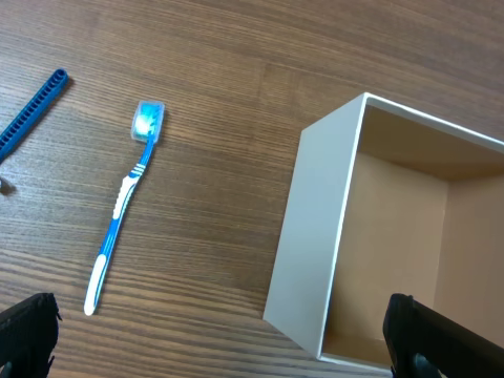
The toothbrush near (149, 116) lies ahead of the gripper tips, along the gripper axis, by 220 millimetres.
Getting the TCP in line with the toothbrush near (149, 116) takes 63 millimetres to the left and 0 millimetres up.
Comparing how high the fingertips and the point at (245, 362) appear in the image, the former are higher.
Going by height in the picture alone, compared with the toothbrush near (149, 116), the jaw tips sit lower.
